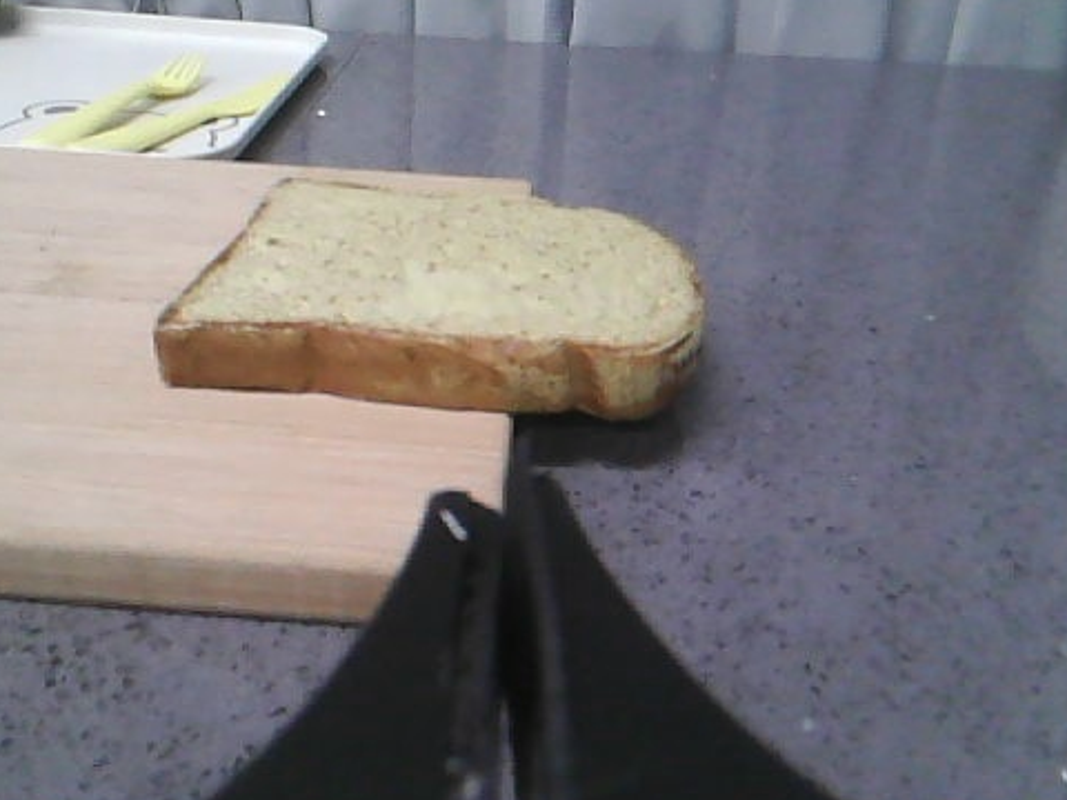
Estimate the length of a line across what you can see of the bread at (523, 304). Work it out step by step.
Real size ≈ 13.8 cm
Endpoints: (196, 278), (701, 319)
Apparent size = √((701 − 196)² + (319 − 278)²) = 507 px
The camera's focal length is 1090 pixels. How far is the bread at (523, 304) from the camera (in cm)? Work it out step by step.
Depth = focal length × real size ÷ apparent size = 1090 × 13.8 ÷ 507 = 29.7 cm
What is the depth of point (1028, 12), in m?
0.719
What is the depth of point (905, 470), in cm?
29.4
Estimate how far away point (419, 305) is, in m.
0.291
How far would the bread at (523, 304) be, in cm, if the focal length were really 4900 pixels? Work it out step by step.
Depth = focal length × real size ÷ apparent size = 4900 × 13.8 ÷ 507 = 133.4 cm
